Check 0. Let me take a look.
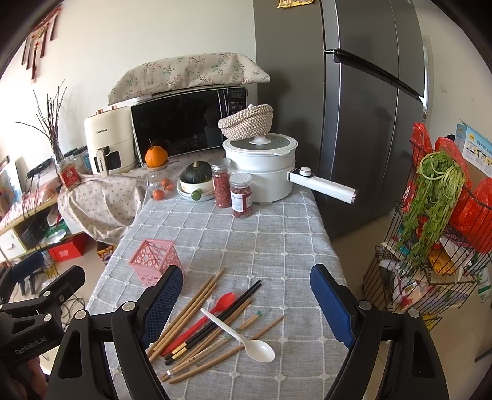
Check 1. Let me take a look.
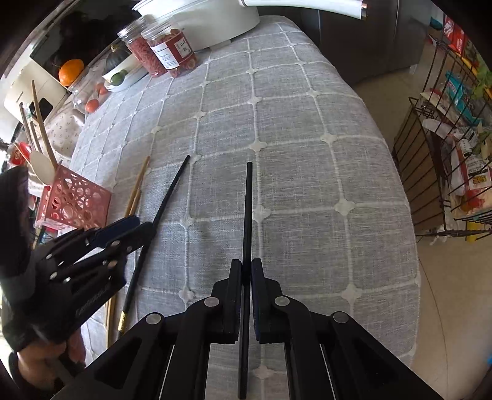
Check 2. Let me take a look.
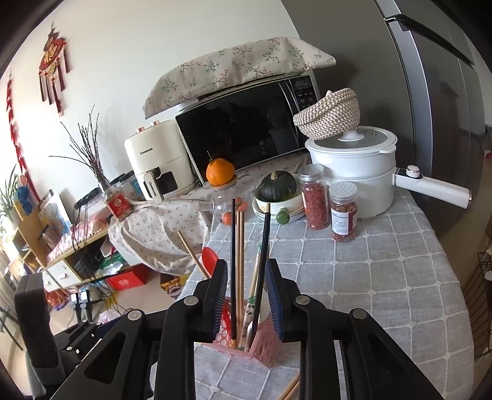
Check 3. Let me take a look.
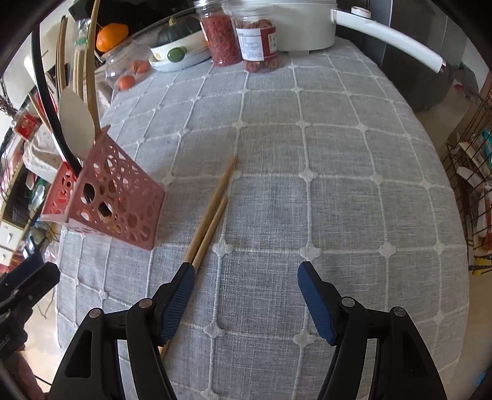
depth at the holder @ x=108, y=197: 11 cm
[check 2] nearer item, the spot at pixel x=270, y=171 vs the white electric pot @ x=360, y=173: the white electric pot @ x=360, y=173
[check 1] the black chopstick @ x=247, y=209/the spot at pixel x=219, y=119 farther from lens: the spot at pixel x=219, y=119
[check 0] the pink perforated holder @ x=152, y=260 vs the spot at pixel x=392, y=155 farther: the spot at pixel x=392, y=155
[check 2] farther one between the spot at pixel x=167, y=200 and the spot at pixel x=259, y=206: the spot at pixel x=167, y=200
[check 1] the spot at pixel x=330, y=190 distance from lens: 15 cm
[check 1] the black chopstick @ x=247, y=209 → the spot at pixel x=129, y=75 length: 41 cm
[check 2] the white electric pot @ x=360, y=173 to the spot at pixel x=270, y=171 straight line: 34 cm
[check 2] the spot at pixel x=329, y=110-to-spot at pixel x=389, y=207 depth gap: 6 cm
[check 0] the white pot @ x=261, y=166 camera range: 50 cm
